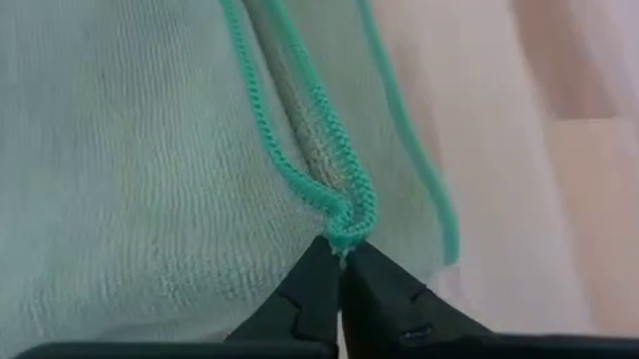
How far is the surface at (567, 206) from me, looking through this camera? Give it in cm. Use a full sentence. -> From the lens, the surface at (567, 206) is about 16.4 centimetres away.
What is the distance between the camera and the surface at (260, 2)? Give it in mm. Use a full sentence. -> Looking through the camera, the surface at (260, 2) is about 167 millimetres away.
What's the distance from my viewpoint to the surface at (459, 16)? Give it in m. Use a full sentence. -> Relative to the camera, the surface at (459, 16) sits at a depth of 0.191 metres.
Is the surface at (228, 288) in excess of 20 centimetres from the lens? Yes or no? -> No.
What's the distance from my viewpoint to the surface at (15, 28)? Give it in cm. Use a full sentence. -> In this image, the depth of the surface at (15, 28) is roughly 16.0 centimetres.
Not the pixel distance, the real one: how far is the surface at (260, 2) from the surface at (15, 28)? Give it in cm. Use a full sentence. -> The Euclidean distance from the surface at (260, 2) to the surface at (15, 28) measures 9.6 centimetres.
